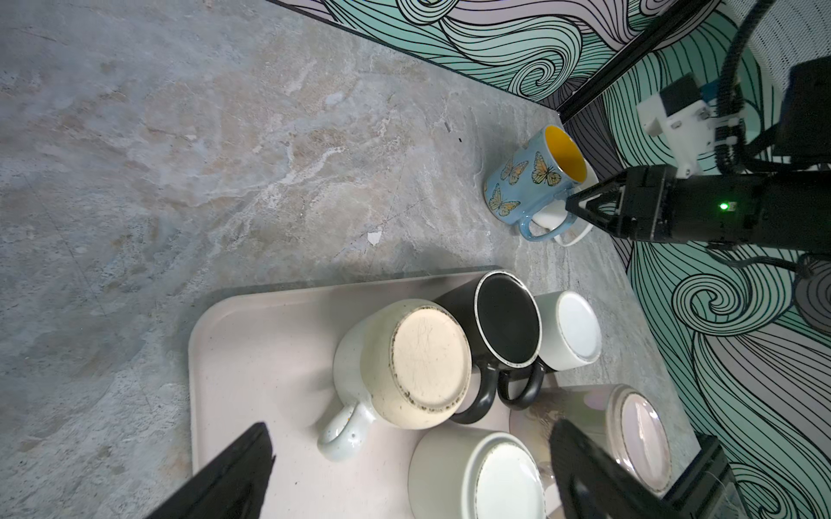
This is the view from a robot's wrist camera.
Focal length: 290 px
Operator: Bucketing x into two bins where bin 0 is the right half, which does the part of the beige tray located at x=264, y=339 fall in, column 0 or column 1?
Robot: column 1
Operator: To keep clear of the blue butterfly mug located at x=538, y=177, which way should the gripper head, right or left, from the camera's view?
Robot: left
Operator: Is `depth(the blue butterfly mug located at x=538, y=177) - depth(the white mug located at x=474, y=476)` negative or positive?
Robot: positive
